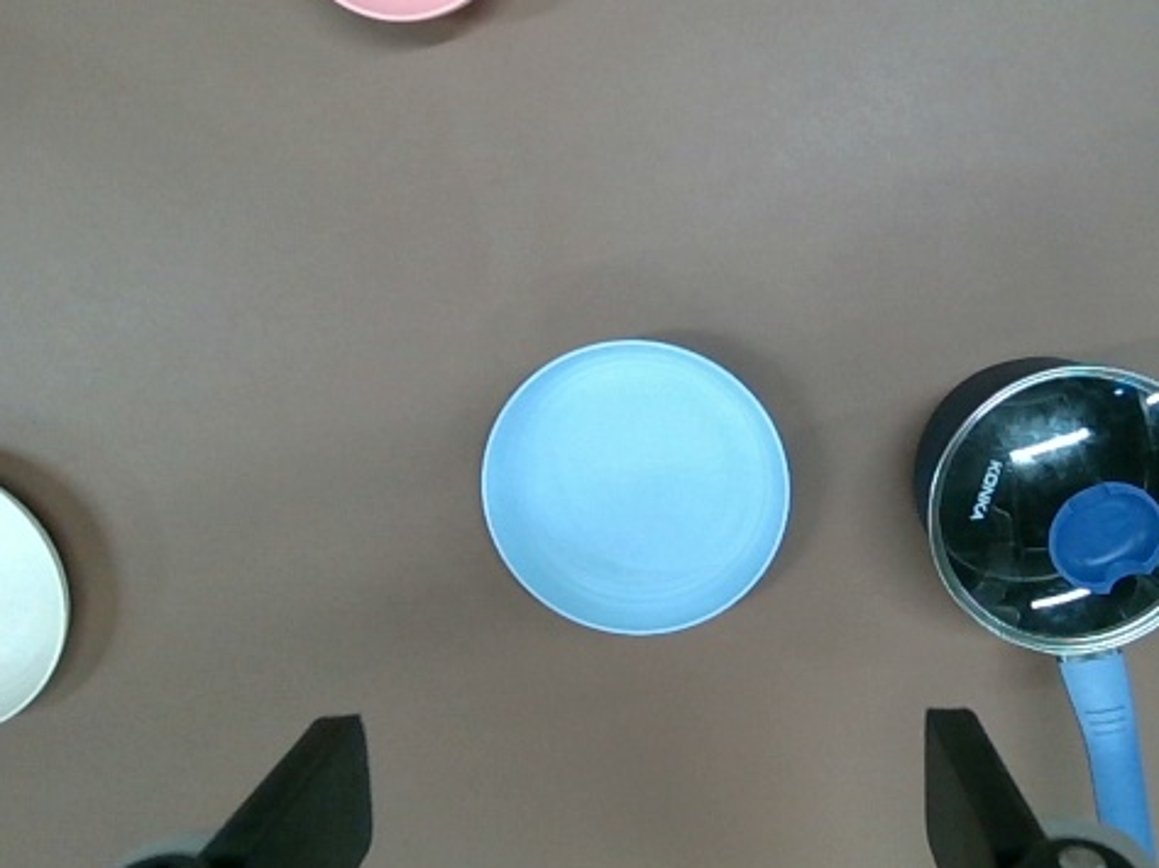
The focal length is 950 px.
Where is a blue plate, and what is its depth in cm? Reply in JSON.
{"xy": [636, 478], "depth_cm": 63.5}
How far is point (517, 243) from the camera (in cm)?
61.3
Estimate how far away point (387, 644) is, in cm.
66.2
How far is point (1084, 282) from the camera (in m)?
0.602
